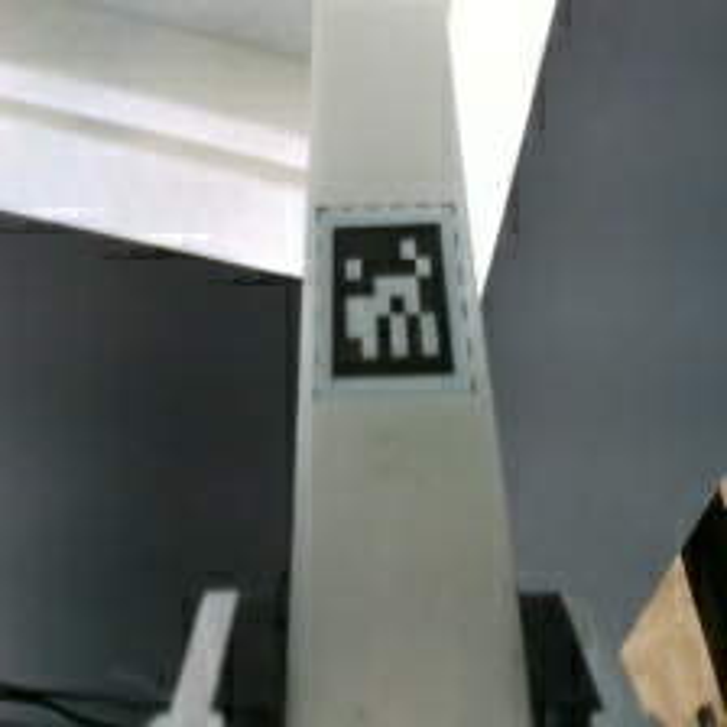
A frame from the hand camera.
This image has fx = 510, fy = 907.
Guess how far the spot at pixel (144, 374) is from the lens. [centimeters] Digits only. 23
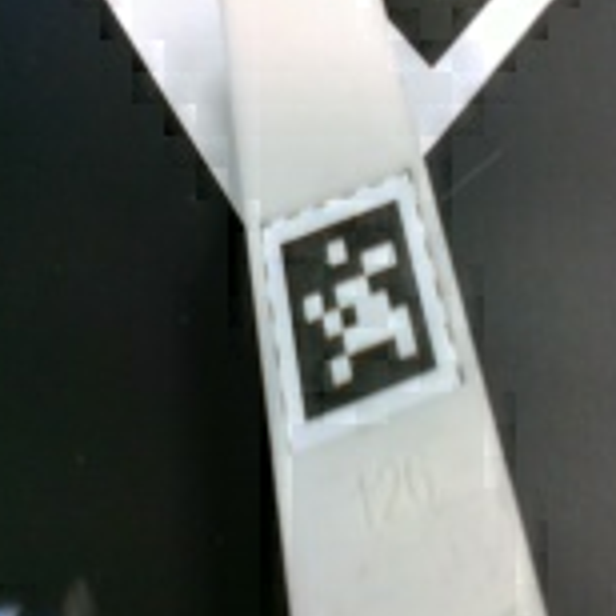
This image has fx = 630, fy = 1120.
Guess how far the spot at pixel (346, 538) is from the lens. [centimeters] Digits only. 8
